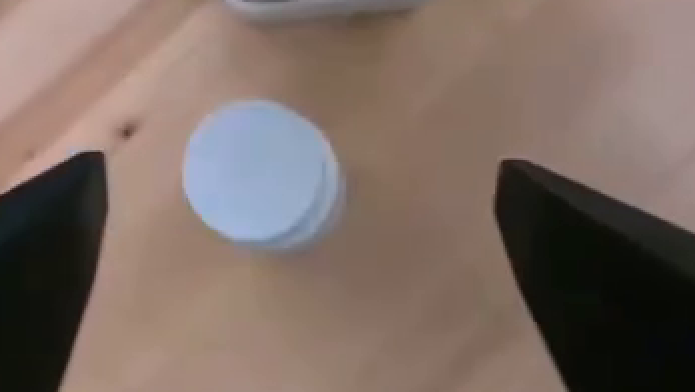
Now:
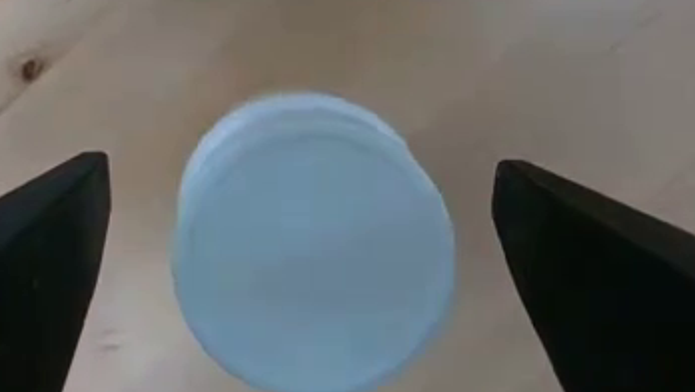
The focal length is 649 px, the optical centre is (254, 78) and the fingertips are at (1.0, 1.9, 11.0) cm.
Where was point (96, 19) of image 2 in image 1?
[168, 100]
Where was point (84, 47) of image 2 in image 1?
[159, 117]
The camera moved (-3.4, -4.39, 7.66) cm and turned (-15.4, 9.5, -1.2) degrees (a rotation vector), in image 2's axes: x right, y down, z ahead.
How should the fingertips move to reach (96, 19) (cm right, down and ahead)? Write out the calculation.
Same point in image 1: (168, 100)
Lens distortion: small
Corrected for the turn = (168, 100) rotated by (15.4, -9.5, 1.2) degrees = (52, -83)
Shift in y = -83 - 19 = -102 px
Pixels from centre = -83 - 78 = -161 px
Depth = (focal length * move down - pixels from centre * move ahead) / shift = (649 * (-4.39) - (-161) * 7.66) / (-102) = (-2849.11 - (-1233.26)) / (-102) = -1615.85 / (-102) = 15.8 cm
Right of the camera = (x - centre x) * depth / focal length = (96 - 254) * 15.8 / 649 = -3.8 cm
Down from the camera = (y - centre y) * depth / focal length = (19 - 78) * 15.8 / 649 = -1.4 cm
From the fingertips = (right, down, depth) - fingertips = (-3.8, -1.4, 15.8) - (1.0, 1.9, 11.0) = (-4.8, -3.3, 4.8) cm
Between the fingers? no
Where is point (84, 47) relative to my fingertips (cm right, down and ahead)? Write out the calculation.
Same point in image 1: (159, 117)
Lens distortion: small
Corrected for the turn = (159, 117) rotated by (15.4, -9.5, 1.2) degrees = (42, -65)
Shift in y = -65 - 47 = -112 px
Pixels from centre = -65 - 78 = -143 px
Depth = (focal length * move down - pixels from centre * move ahead) / shift = (649 * (-4.39) - (-143) * 7.66) / (-112) = (-2849.11 - (-1095.38)) / (-112) = -1753.73 / (-112) = 15.7 cm
Right of the camera = (x - centre x) * depth / focal length = (84 - 254) * 15.7 / 649 = -4.1 cm
Down from the camera = (y - centre y) * depth / focal length = (47 - 78) * 15.7 / 649 = -0.7 cm
From the fingertips = (right, down, depth) - fingertips = (-4.1, -0.7, 15.7) - (1.0, 1.9, 11.0) = (-5.1, -2.6, 4.7) cm
Between the fingers? no
